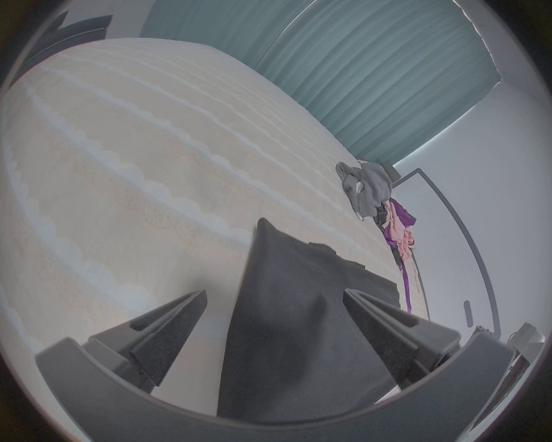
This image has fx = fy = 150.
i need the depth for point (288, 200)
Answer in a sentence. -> From the lens, point (288, 200) is about 0.201 metres away.
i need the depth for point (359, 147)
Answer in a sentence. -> From the lens, point (359, 147) is about 1.372 metres away.
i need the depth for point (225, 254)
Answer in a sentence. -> From the lens, point (225, 254) is about 0.115 metres away.
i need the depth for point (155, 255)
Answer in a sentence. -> From the lens, point (155, 255) is about 0.082 metres away.
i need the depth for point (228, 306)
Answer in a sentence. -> From the lens, point (228, 306) is about 0.097 metres away.
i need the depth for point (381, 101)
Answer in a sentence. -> From the lens, point (381, 101) is about 0.945 metres away.
